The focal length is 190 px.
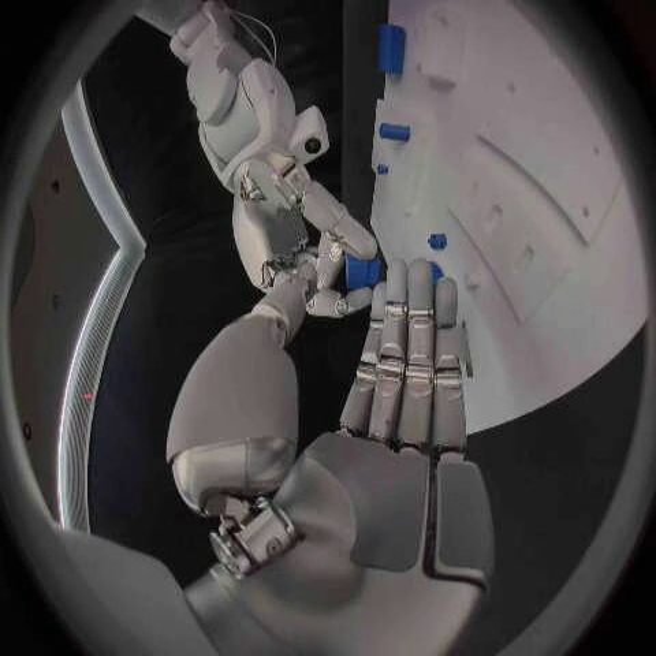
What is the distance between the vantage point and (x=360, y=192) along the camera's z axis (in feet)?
1.427

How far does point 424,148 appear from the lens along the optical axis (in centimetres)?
15.2

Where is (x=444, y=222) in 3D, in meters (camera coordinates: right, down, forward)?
(0.119, -0.090, 0.161)

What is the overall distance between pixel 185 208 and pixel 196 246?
0.305 m

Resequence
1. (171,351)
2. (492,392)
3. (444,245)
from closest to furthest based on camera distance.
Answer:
1. (492,392)
2. (444,245)
3. (171,351)

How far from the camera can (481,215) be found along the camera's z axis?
0.110m

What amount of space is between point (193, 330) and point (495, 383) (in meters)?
1.042

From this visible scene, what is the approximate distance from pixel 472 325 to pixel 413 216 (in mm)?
138

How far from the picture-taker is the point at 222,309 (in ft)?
2.636

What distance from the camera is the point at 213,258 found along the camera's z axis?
3.095 feet

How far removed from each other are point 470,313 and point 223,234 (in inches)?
51.12

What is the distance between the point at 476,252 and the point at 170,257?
1.576m

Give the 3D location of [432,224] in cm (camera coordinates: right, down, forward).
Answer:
(11.7, -9.6, 18.2)

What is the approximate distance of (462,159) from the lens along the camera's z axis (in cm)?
11.0

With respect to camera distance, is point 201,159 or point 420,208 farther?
point 201,159

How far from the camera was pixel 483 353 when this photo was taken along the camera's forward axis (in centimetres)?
13.8

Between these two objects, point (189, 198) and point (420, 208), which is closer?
point (420, 208)

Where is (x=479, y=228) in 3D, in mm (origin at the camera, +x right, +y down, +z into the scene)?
(124, -67, 117)

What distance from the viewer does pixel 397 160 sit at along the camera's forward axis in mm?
208

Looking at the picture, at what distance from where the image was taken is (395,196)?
9.70 inches

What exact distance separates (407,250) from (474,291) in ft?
0.435

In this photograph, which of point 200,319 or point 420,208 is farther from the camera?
point 200,319

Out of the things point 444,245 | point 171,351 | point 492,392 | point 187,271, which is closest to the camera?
point 492,392
